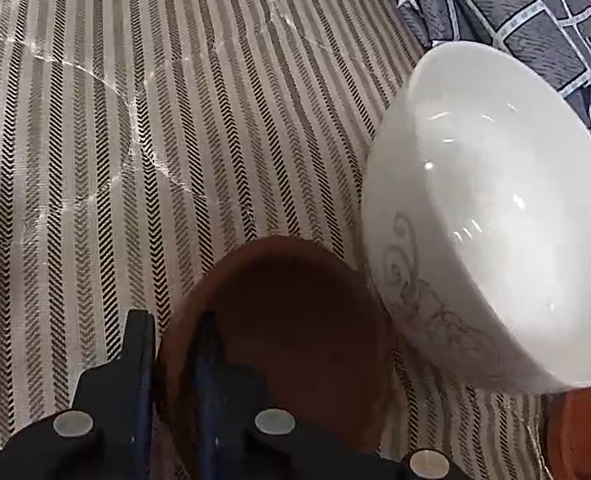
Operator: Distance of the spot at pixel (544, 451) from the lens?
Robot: 18.4 centimetres, roughly.
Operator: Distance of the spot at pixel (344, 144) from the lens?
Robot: 19.9 centimetres, roughly.
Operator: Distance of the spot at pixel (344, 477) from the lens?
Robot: 7.0 centimetres, roughly.
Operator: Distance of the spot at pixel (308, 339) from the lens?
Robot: 13.5 centimetres, roughly.
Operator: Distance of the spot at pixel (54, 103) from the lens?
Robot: 15.5 centimetres, roughly.
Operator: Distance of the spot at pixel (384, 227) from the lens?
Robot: 14.1 centimetres, roughly.
